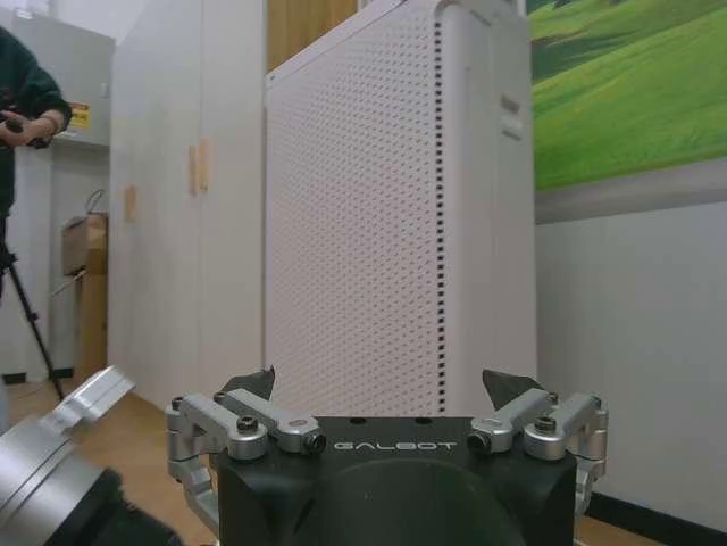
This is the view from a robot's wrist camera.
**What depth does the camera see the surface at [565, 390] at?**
104.8 cm

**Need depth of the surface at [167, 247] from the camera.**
167.2 cm

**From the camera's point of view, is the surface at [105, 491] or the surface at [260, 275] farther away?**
the surface at [260, 275]

